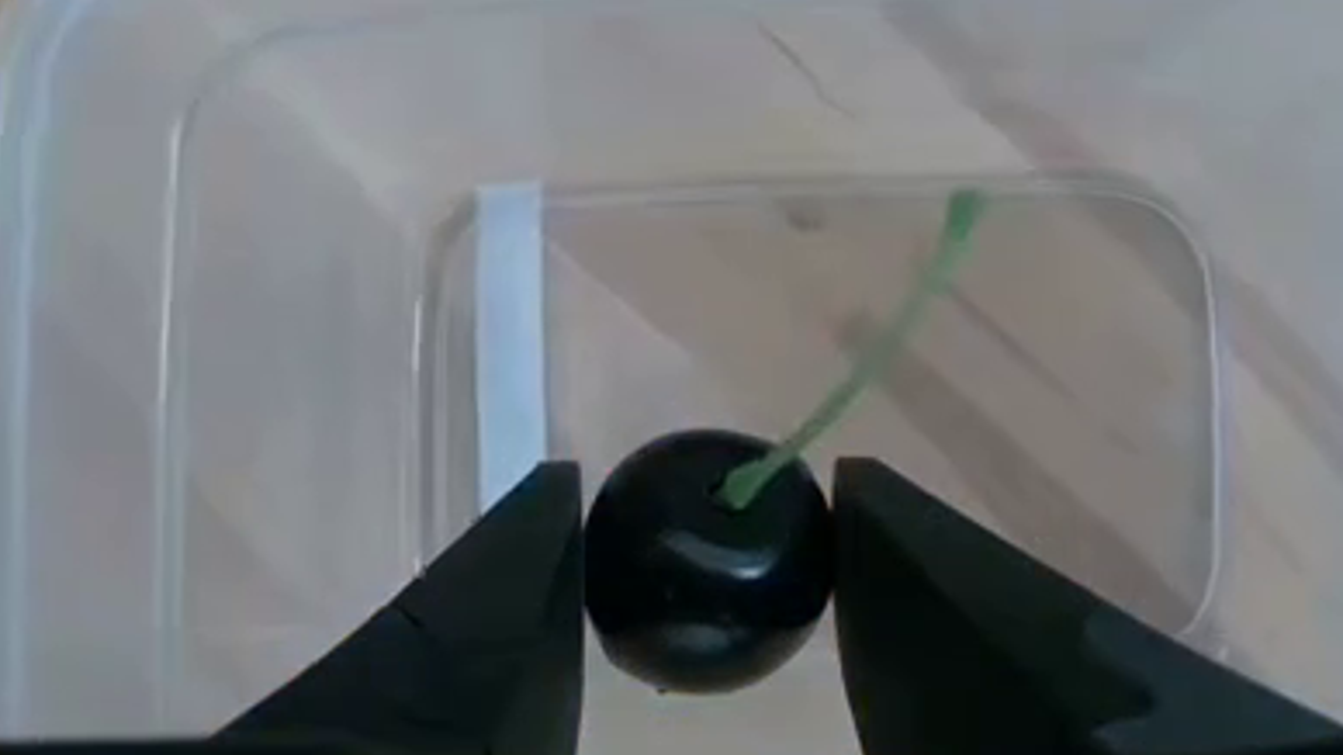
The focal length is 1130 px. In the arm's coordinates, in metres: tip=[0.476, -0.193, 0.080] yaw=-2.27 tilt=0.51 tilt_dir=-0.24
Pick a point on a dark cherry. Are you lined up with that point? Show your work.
Dark cherry: pixel (711, 573)
Going straight down, the gripper lands at: (722, 511)
Gap right in the image ≈ 0.000 m
Gap up in the image ≈ -0.005 m
Image right, in the arm's axes = (cos(yaw), sin(yaw)) = (cos(-2.27), sin(-2.27)) = (-0.644, -0.765)
Image up, in the arm's axes = (-sin(yaw), cos(yaw)) = (0.765, -0.644)
Move = gap right · image right + gap up · image up = 0.000 · (-0.644, -0.765) + (-0.005) · (0.765, -0.644) = (-0.004, 0.003) m
New position = tip + move = (0.476, -0.193) + (-0.004, 0.003) = (0.472, -0.190) m
Length of the move = √((-0.004)² + 0.003²) = 0.005 m
Lined up (within 0.02 m)? 0.005 < 0.02, so yes
